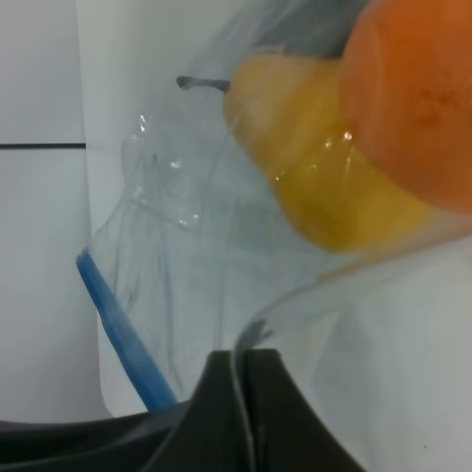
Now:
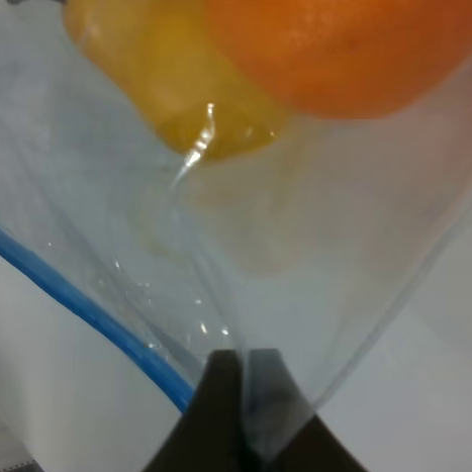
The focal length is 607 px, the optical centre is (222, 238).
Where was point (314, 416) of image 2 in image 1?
on the gripper
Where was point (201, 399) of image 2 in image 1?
on the gripper
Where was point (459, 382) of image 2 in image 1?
out of view
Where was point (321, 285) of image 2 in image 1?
out of view
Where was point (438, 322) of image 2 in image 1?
out of view
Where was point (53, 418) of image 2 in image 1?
out of view
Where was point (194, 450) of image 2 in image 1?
on the gripper
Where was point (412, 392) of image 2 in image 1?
out of view
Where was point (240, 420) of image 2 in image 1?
on the gripper
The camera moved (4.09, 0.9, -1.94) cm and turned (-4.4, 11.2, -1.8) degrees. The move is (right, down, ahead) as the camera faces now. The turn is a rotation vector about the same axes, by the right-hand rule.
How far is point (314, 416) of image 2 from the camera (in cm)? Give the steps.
Match in image 1: it moves with the camera, so can't triangulate
Estimated depth ≈ 9.1 cm
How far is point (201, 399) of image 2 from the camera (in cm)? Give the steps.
Match in image 1: it moves with the camera, so can't triangulate
Estimated depth ≈ 9.5 cm
